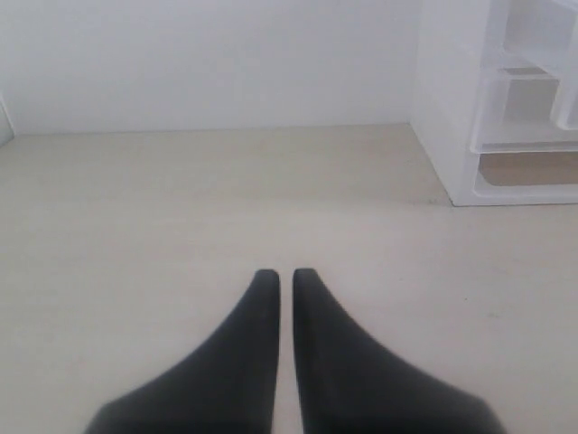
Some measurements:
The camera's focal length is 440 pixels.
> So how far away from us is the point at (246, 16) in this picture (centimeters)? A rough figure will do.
The camera is 53 centimeters from the point at (246, 16).
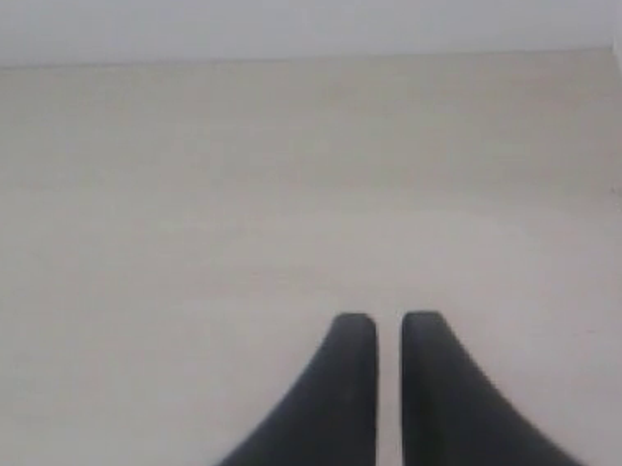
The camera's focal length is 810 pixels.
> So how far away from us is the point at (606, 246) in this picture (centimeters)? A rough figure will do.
The camera is 39 centimeters from the point at (606, 246).
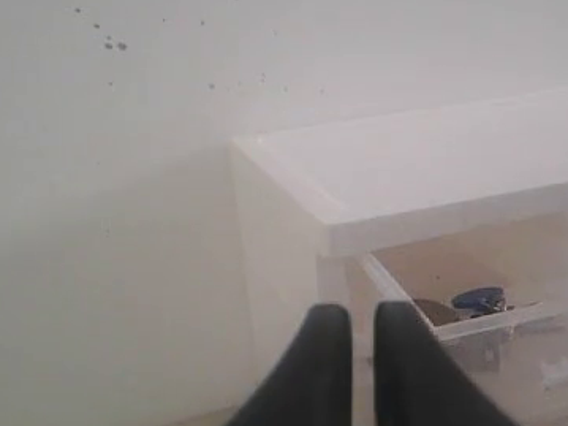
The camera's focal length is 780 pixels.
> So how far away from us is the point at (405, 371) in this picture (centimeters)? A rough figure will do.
The camera is 9 centimeters from the point at (405, 371).
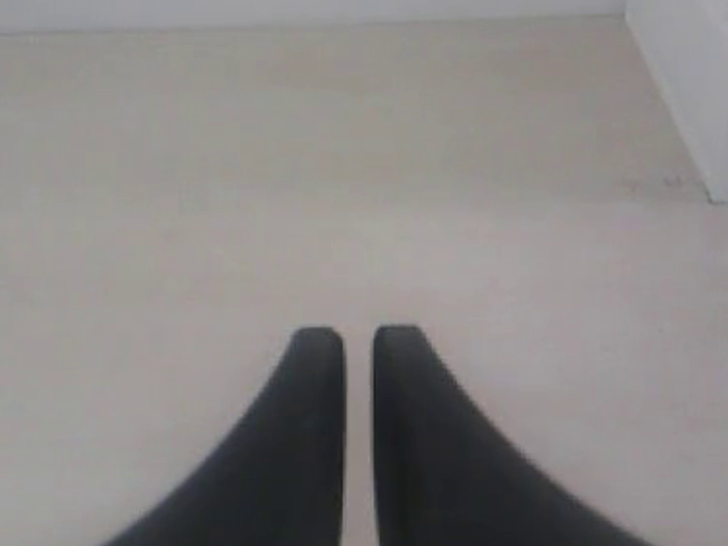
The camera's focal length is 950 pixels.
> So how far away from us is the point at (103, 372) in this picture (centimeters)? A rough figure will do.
The camera is 35 centimeters from the point at (103, 372).
